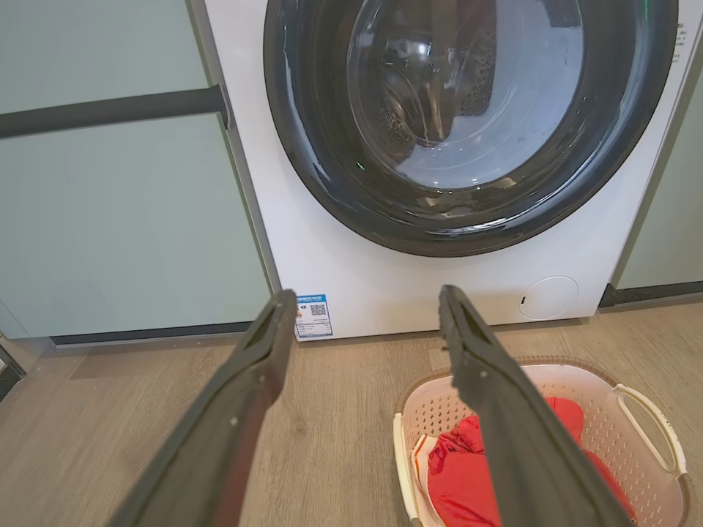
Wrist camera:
- What's the depth to the point at (622, 438)?
- Somewhere near 415 mm.
- Please compute the straight-line distance between the point at (449, 213) and the point at (269, 203).
- About 269 mm.
- Is it the case that the point at (605, 361) is closer to the camera than the point at (269, 203)? Return a boolean.
- false
- From where the camera stands, is the point at (425, 349) or the point at (449, 213) closer?
- The closer one is the point at (449, 213).
- What's the distance between the point at (425, 349) and the point at (605, 361)?
- Estimated: 337 mm.
- Between the point at (622, 438) and the point at (692, 356), what's the distance?
- My estimate is 376 mm.
- So how far away from us is the point at (378, 450) in this picture?
- Looks like 563 mm.
